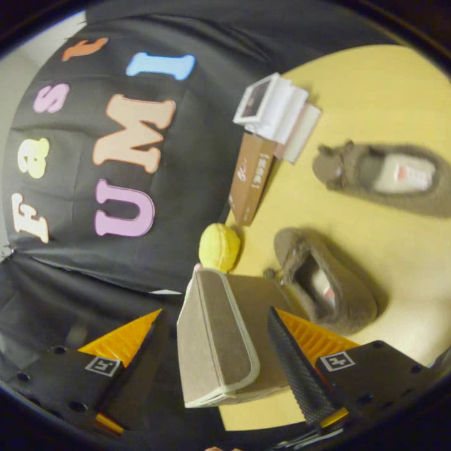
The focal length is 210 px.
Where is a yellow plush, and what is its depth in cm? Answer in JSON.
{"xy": [218, 252], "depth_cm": 60.2}
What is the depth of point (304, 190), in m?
0.40
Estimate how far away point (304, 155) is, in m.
0.42
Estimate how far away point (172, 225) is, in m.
1.04
